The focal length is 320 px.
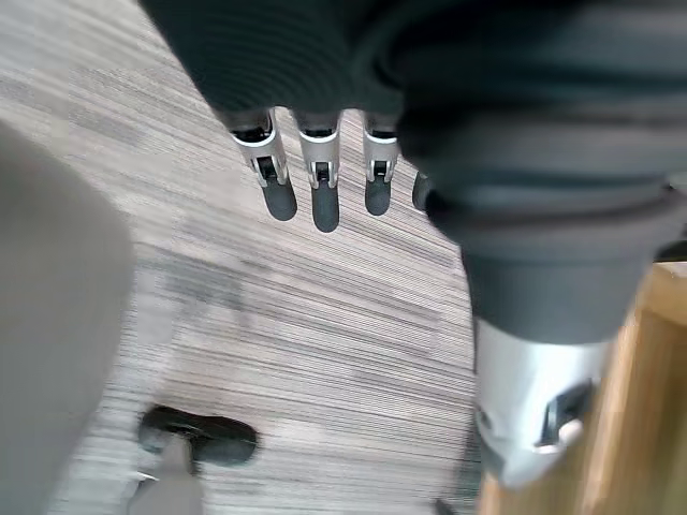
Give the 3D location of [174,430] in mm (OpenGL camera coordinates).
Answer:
(-265, -245, -475)

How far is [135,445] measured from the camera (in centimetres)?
47.0

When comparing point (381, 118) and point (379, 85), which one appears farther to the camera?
point (381, 118)

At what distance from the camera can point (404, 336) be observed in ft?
2.137

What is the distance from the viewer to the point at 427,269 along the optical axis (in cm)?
67.2

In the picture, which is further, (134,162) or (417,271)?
(417,271)

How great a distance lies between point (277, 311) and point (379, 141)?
1.486 feet

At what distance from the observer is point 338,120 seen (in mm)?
124

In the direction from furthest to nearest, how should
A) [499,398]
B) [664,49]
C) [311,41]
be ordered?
[499,398] → [311,41] → [664,49]

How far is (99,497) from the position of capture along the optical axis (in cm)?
44.8

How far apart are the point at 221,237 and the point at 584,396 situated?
51.7cm

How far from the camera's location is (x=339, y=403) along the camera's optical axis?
1.969 ft

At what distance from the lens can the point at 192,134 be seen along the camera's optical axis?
1.650ft

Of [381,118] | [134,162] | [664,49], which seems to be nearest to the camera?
[664,49]

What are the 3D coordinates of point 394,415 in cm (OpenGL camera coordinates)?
(8.1, -30.2, -64.5)

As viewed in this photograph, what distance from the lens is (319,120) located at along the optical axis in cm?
11.4

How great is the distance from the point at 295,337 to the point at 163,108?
16.30 inches

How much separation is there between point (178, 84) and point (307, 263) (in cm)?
33.9

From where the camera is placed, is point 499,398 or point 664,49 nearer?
point 664,49

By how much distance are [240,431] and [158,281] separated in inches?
10.67

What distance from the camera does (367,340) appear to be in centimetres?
62.1

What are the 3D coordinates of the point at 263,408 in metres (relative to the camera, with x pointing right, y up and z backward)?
(-0.153, -0.243, -0.546)
